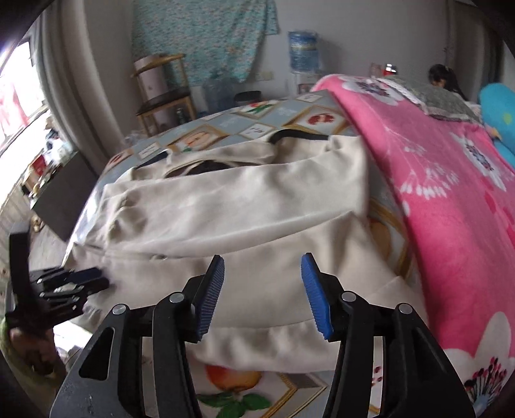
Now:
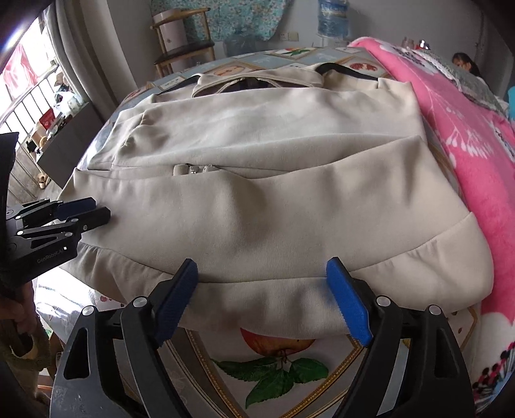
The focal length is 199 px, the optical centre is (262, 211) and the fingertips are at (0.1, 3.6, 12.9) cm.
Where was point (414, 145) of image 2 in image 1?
[345, 222]
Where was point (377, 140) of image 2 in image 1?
[311, 221]
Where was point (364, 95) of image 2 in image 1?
[312, 163]
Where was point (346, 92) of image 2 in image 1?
[295, 163]
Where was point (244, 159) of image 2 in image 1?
[201, 252]
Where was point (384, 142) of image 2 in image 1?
[317, 223]
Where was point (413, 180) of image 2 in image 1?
[343, 254]
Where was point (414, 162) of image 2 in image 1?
[345, 236]
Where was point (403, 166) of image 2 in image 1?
[331, 243]
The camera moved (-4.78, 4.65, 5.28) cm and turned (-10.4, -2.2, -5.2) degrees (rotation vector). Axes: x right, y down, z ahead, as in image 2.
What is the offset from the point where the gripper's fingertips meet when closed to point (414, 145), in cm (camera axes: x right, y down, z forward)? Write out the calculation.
Same point in image 1: (345, 222)
Lens distortion: too large to triangulate
Depth by eye: about 13.3 cm
Right of the camera: about 13.8 cm
Down from the camera: about -6.0 cm
Offset = (right, down, depth) - fingertips = (13.8, -6.0, 13.3) - (0.1, 3.6, 12.9) = (13.7, -9.6, 0.4) cm
Between the fingers? no
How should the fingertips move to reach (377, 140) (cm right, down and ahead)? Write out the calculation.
Same point in image 1: (311, 221)
Lens distortion: too large to triangulate
Depth by eye: about 16.0 cm
Right of the camera: about 11.1 cm
Down from the camera: about -6.9 cm
Offset = (right, down, depth) - fingertips = (11.1, -6.9, 16.0) - (0.1, 3.6, 12.9) = (11.0, -10.5, 3.1) cm
Between the fingers? no
